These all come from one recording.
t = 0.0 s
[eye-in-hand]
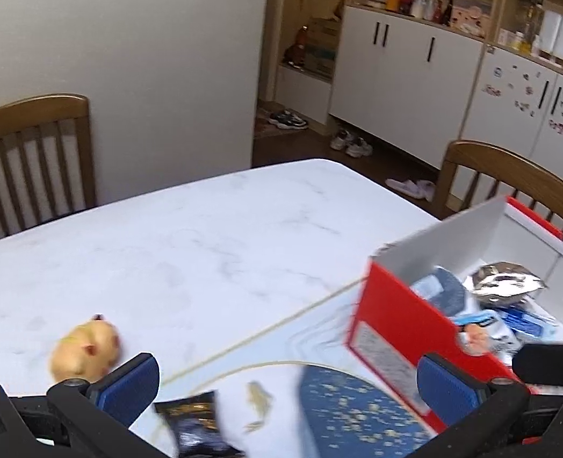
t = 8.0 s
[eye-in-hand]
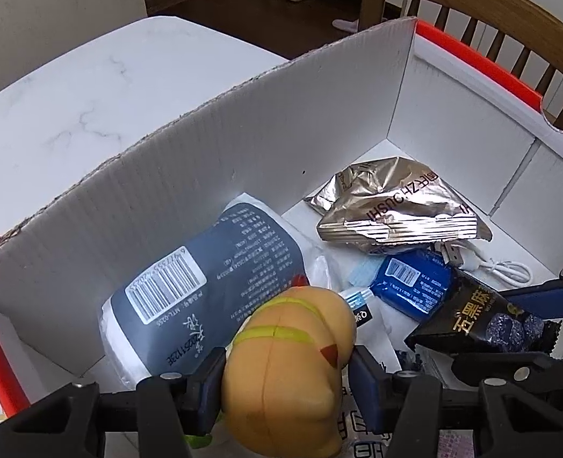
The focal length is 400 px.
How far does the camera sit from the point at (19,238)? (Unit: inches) 4.9 inches
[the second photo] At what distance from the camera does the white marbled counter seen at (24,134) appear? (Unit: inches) 12.5 inches
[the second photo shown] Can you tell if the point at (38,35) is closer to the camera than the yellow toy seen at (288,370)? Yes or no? no
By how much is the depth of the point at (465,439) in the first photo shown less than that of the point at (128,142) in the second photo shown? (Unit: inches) 9.5 inches
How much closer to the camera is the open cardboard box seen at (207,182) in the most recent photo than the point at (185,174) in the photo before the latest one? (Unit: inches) 46.8 inches
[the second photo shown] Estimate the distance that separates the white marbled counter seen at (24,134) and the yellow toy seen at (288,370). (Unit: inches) 13.6 inches
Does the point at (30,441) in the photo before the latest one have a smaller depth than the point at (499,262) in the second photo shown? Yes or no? yes
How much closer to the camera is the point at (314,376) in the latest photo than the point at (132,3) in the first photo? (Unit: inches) 32.5 inches
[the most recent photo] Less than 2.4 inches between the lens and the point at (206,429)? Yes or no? no
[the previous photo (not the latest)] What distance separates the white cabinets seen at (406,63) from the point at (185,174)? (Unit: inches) 61.2 inches
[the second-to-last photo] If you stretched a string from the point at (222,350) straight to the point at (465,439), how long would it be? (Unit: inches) 12.7 inches
